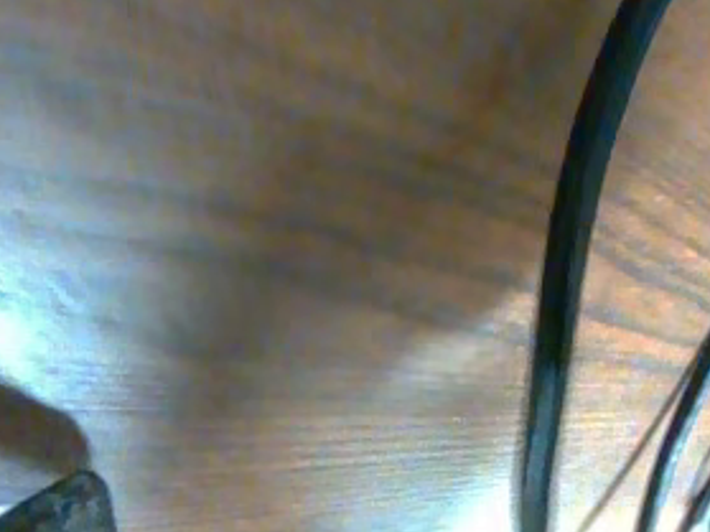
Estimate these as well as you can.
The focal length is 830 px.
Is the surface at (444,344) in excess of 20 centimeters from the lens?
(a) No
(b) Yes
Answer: a
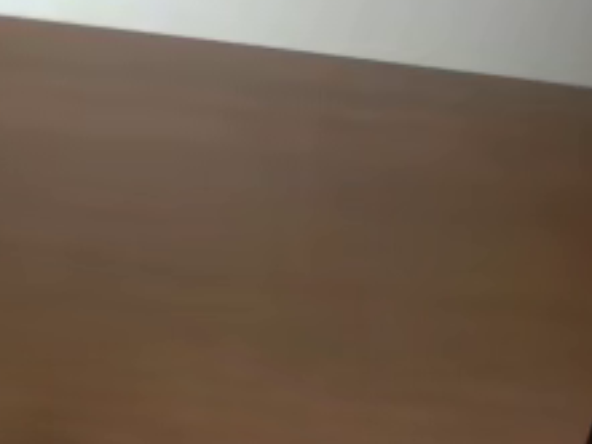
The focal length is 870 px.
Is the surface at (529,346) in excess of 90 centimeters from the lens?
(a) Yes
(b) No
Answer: b
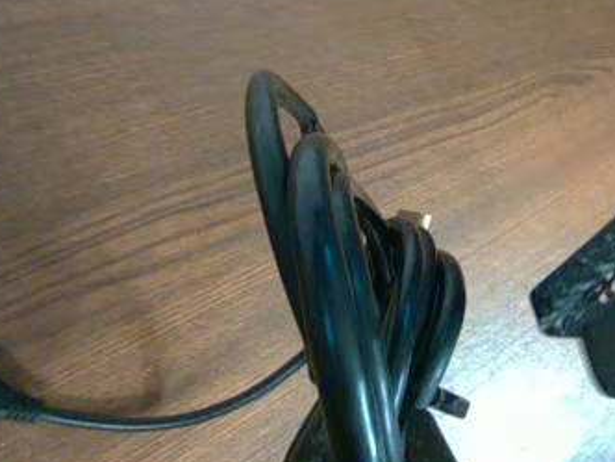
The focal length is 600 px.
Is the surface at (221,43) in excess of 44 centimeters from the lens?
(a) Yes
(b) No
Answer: b
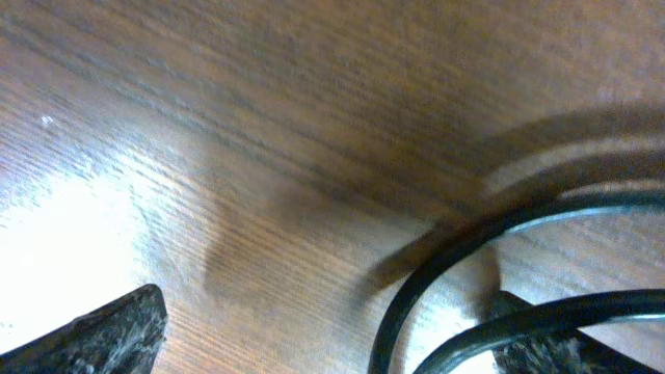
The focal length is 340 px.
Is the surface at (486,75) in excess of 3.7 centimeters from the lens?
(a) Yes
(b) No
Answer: a
